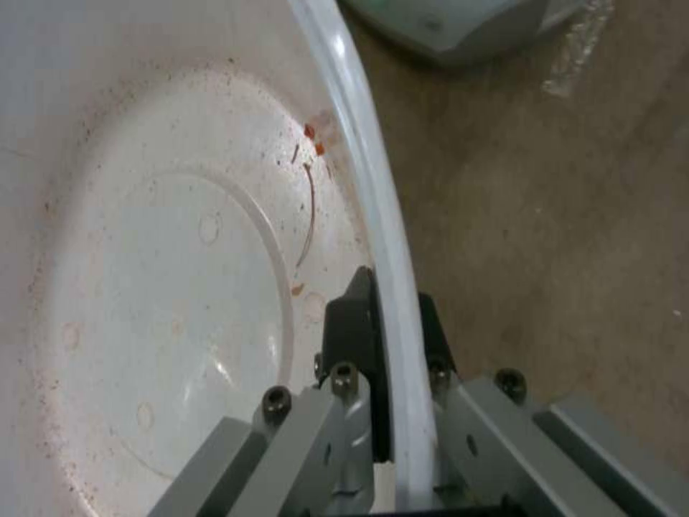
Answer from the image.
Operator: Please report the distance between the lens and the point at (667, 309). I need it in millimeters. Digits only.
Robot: 659
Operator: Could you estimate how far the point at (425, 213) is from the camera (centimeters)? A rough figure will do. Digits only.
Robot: 72
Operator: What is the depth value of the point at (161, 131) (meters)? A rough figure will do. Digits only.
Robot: 0.18
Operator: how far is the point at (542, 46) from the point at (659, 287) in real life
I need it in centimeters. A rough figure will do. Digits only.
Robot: 40
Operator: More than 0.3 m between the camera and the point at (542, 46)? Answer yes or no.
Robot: yes
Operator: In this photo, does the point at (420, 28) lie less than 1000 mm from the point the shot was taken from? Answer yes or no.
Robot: yes
